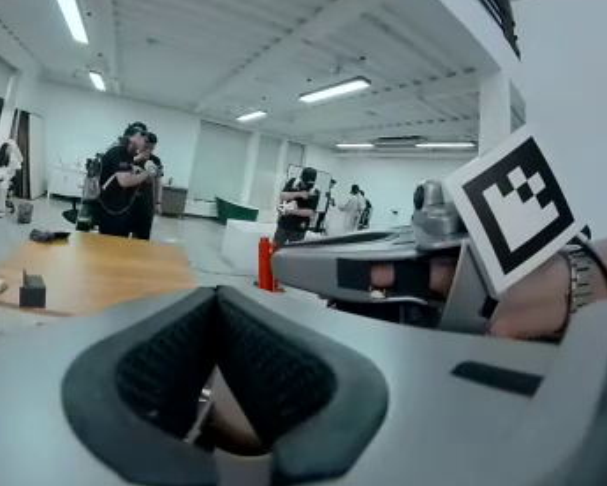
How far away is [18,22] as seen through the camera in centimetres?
126.3

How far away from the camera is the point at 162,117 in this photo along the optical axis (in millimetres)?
4025

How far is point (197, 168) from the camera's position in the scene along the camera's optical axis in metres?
4.562

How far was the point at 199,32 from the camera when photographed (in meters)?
2.205

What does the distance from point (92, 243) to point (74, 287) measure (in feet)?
1.872

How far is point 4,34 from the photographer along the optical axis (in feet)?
4.428

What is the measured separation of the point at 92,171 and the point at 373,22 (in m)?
2.889

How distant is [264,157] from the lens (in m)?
4.809

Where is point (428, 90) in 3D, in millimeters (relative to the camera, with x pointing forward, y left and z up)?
(3278, -1829, 1909)

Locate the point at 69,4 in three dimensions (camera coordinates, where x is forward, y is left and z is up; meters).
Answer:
(0.998, 1.830, 1.893)

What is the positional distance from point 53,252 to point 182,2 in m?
2.453

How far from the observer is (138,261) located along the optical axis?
4.359 feet

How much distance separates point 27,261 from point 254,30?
2883 mm

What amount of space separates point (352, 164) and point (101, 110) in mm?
5158

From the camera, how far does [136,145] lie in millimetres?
1778

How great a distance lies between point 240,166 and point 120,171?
10.746 feet

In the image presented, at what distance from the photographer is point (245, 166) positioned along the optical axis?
4.865m

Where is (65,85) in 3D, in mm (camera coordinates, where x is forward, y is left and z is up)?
(2987, 4330, 2744)
